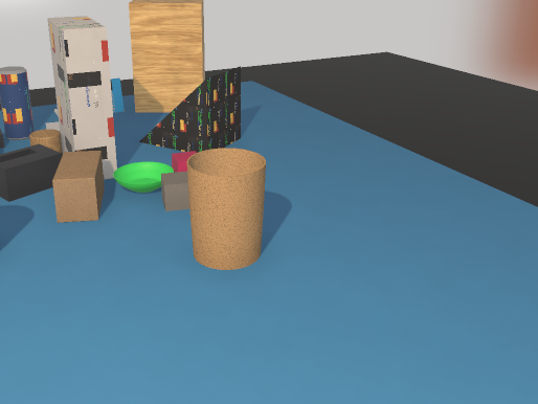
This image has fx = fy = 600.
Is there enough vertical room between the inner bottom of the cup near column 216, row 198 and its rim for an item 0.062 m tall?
yes
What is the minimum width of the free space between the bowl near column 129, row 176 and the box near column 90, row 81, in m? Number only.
0.017
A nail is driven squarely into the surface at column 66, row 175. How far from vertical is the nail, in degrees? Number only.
2
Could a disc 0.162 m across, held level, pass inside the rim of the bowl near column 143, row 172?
no
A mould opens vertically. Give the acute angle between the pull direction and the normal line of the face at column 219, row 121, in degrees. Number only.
90
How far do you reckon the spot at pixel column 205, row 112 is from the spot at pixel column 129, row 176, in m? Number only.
0.181
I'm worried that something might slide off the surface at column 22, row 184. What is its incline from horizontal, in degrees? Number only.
90
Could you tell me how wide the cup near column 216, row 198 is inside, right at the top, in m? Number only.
0.091
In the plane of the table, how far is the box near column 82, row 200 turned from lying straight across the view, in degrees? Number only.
80
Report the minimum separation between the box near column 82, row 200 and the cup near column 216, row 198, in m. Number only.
0.156
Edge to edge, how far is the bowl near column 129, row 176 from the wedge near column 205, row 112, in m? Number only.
0.119
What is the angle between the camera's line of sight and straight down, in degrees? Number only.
65
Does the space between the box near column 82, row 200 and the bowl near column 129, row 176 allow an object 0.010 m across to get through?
yes
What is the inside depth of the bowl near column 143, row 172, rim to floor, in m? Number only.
0.021
